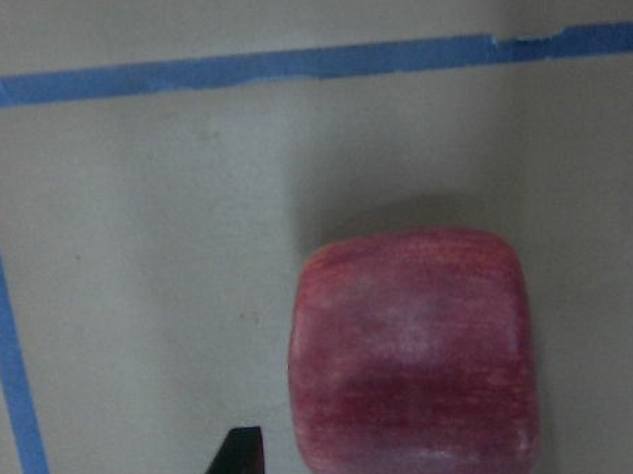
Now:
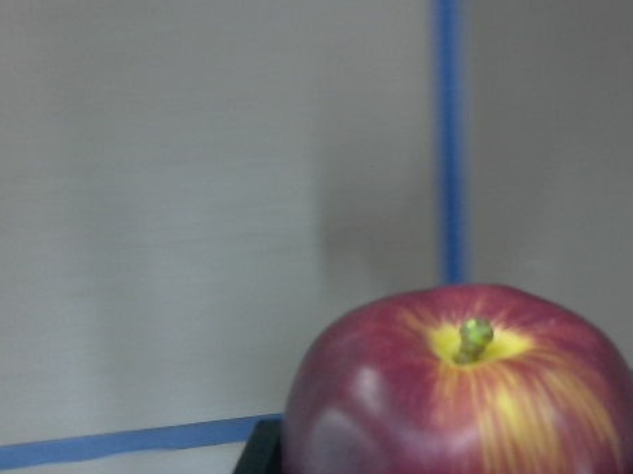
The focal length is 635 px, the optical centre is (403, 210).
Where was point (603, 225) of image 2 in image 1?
out of view
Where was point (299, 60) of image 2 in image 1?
out of view
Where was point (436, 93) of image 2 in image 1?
out of view
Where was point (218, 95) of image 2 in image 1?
out of view
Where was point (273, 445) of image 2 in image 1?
on the gripper
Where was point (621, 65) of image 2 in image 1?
out of view
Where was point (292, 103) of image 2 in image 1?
out of view
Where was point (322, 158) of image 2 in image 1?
out of view
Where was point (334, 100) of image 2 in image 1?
out of view
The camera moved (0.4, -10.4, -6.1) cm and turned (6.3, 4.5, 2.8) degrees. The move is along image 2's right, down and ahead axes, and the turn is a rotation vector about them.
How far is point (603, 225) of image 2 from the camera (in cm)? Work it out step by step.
In image 1: out of view, so can't triangulate
Estimated depth ≈ 27.1 cm
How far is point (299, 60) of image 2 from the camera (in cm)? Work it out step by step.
In image 1: out of view, so can't triangulate
Estimated depth ≈ 25.1 cm
